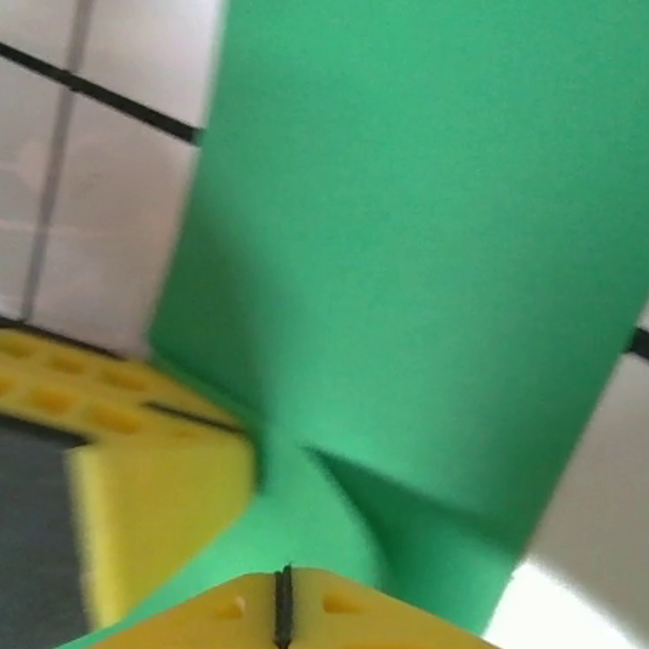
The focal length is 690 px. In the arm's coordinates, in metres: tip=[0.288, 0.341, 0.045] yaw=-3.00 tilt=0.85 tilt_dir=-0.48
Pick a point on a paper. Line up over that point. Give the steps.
Paper: at (463, 192)
Going straight down, the gripper lands at: (419, 553)
Offset right in the picture ~ 0.010 m
Offset up in the picture ~ 0.059 m
Picture right, in the arm's axes = (cos(yaw), sin(yaw)) = (cos(-3.00), sin(-3.00)) = (-0.990, -0.141)
Picture up, in the arm's axes = (-sin(yaw), cos(yaw)) = (0.141, -0.990)
Move = offset right * picture right + offset up * picture up = 0.010 * (-0.990, -0.141) + 0.059 * (0.141, -0.990) = (-0.002, -0.060) m
Target = tip + move = (0.288, 0.341) + (-0.002, -0.060) = (0.286, 0.281) m
Length of the move = sqrt((-0.002)**2 + (-0.060)**2) = 0.060 m
Lined up already (within 0.02 m)? 0.060 >= 0.02, so no
